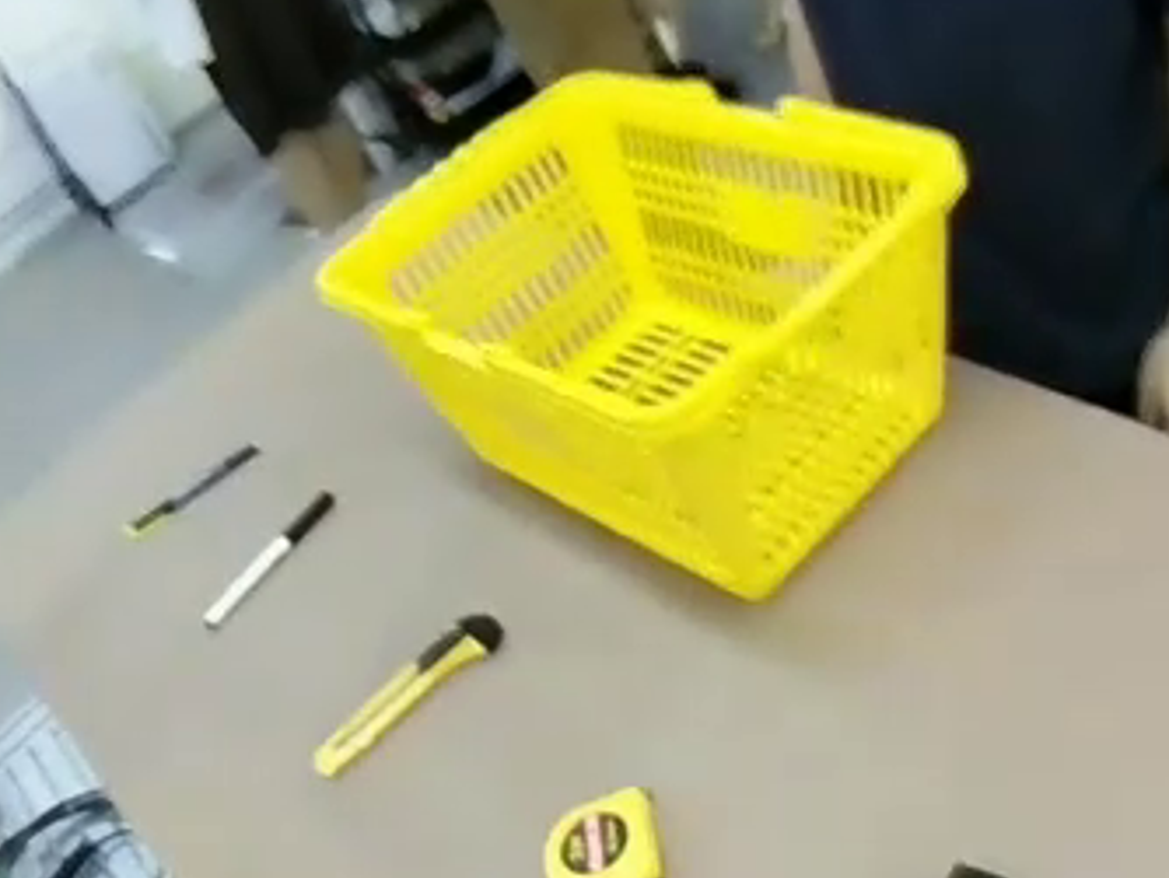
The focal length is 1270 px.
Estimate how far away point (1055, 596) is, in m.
0.674
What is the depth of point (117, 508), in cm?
106.6
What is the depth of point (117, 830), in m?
1.008
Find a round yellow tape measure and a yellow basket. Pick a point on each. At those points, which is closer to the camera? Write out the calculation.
Round yellow tape measure: at (603, 851), depth ≈ 64.3 cm
Yellow basket: at (666, 299), depth ≈ 94.1 cm
Depths: 64.3 < 94.1
Closer: round yellow tape measure
